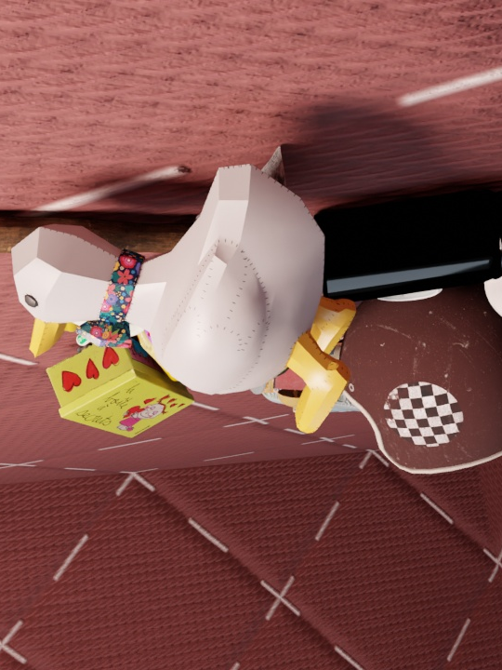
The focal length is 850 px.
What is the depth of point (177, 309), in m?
0.578
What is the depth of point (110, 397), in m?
1.154
